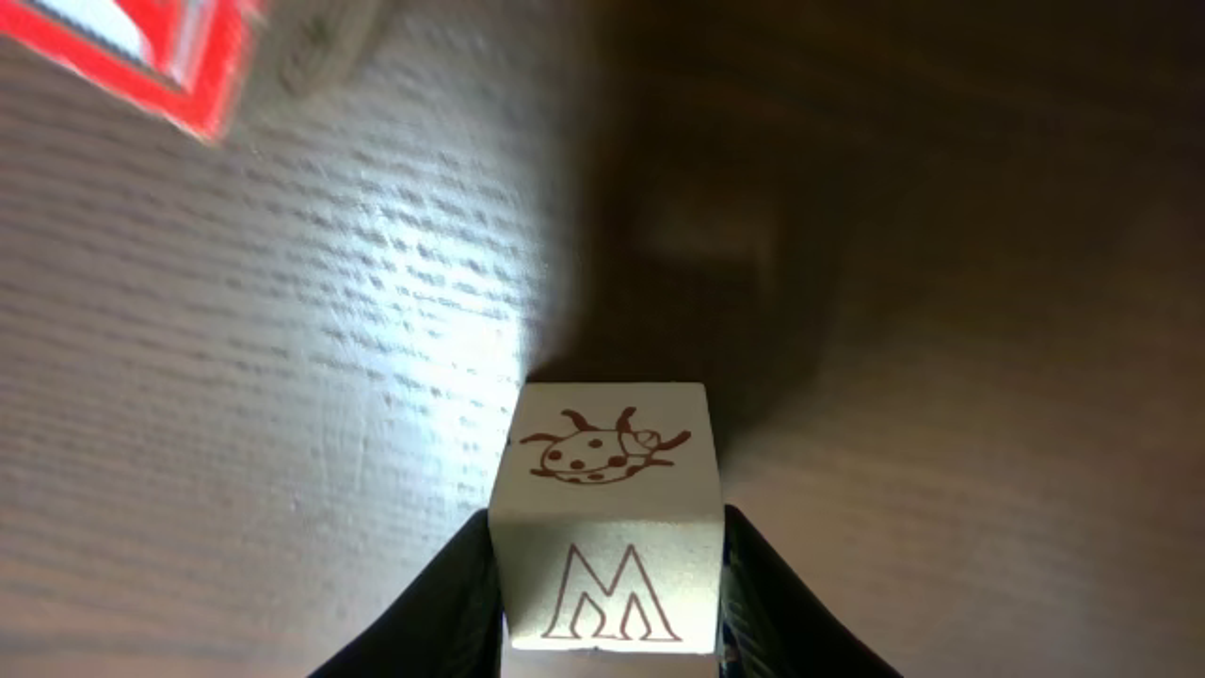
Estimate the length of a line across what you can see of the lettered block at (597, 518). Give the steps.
Physical size ≈ 3.0 cm
Edges: (490, 518), (722, 518)
Size in the image = 722 - 490 = 232 px
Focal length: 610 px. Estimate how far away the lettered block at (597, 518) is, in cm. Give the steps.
Distance = focal length · physical size / size in the image = 610 · 3.0 / 232 = 7.9 cm
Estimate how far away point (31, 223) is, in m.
0.094
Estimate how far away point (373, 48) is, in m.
0.079
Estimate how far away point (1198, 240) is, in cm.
8.7
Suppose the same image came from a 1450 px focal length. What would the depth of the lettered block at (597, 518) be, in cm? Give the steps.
Distance = focal length · physical size / size in the image = 1450 · 3.0 / 232 = 18.8 cm
